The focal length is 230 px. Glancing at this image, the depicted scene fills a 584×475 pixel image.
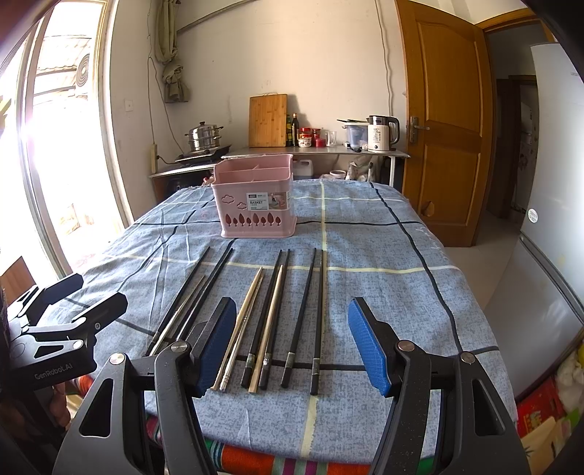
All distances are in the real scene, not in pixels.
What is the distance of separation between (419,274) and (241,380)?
274 mm

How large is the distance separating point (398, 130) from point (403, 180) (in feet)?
1.237

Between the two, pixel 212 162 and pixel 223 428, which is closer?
pixel 223 428

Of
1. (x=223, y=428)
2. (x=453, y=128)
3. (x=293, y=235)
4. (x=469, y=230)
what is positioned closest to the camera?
(x=223, y=428)

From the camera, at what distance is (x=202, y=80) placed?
4.750 feet

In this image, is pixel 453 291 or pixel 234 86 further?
pixel 234 86

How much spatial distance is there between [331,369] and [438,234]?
1.775m

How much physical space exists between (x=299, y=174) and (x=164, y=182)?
110.5cm

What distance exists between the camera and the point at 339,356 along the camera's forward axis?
0.662ft

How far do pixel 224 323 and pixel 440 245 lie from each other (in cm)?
40.4

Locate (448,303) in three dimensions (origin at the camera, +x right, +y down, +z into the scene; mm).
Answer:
(206, 76, 232)

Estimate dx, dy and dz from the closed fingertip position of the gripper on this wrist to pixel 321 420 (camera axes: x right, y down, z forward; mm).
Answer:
(25, 111, 17)

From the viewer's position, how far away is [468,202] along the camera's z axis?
1346 mm

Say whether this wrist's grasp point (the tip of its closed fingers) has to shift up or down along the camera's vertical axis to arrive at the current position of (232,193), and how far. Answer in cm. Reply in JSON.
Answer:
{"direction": "up", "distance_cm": 12.9}

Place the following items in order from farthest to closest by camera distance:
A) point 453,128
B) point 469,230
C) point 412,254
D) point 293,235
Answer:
point 469,230 > point 453,128 > point 293,235 > point 412,254

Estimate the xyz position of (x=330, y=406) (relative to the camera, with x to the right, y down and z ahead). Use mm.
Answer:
(35, 141, 157)

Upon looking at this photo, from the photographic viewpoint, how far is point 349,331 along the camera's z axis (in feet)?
0.738

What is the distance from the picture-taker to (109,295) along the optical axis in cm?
28.5

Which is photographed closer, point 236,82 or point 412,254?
point 412,254

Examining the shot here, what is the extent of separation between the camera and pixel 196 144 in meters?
1.448

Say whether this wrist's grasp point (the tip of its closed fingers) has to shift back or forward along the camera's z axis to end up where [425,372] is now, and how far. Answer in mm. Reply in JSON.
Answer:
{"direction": "back", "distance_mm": 72}

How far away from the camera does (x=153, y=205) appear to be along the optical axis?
60.45 inches

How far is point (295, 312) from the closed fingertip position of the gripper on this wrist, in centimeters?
13.8

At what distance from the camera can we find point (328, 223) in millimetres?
456

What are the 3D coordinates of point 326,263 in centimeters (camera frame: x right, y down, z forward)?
(5.5, 2.7, 34.0)

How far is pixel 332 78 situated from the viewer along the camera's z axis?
4.489 ft

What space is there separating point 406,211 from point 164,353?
21.27 inches
